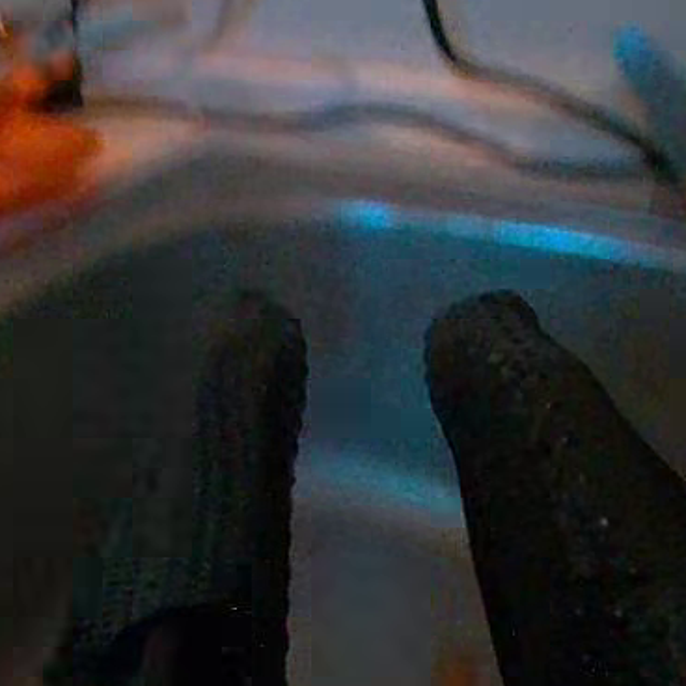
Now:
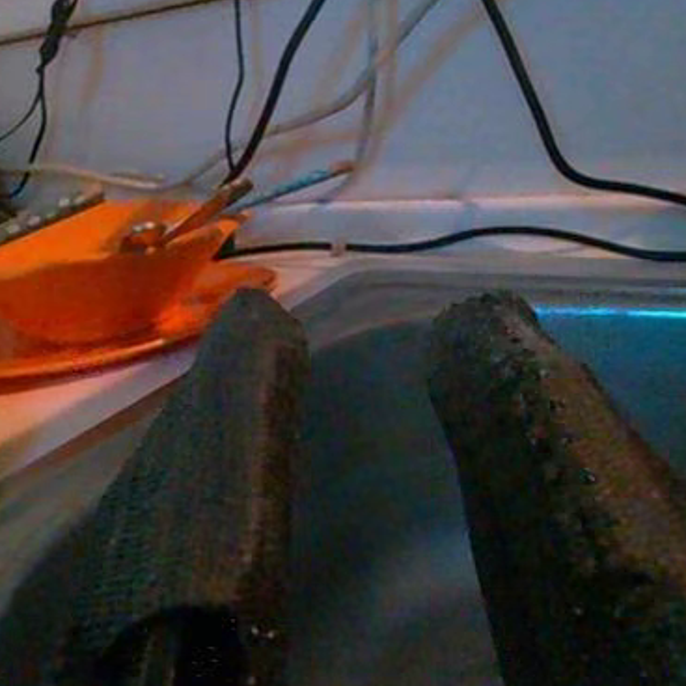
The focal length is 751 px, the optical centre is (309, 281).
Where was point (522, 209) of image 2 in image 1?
[402, 92]
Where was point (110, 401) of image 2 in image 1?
out of view
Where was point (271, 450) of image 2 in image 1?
on the gripper
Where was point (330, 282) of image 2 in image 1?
[172, 155]
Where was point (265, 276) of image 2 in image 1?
[95, 144]
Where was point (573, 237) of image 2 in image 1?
[451, 131]
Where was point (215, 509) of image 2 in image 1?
on the gripper
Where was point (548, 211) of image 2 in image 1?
[429, 98]
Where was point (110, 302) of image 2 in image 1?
out of view
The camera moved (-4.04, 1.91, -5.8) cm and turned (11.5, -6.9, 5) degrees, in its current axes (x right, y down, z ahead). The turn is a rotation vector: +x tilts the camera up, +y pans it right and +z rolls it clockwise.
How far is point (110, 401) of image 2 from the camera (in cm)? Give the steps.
Match in image 1: out of view, so can't triangulate
Depth by eye ≈ 34.9 cm
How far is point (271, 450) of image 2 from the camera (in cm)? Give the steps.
Match in image 1: it moves with the camera, so can't triangulate
Depth by eye ≈ 7.1 cm
